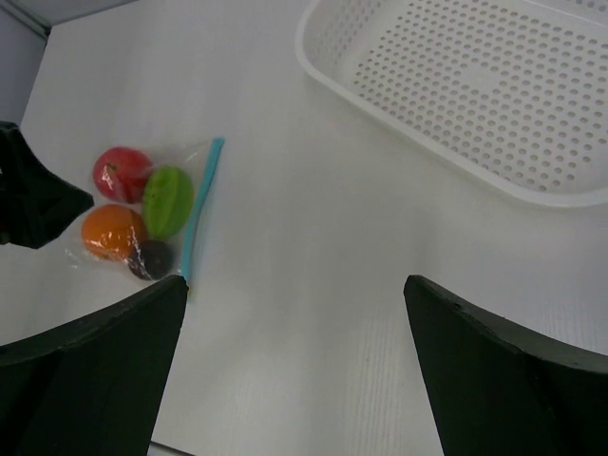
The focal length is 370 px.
Is the separation between the basket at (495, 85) and the tool tip below 50 centimetres?
Answer:
yes
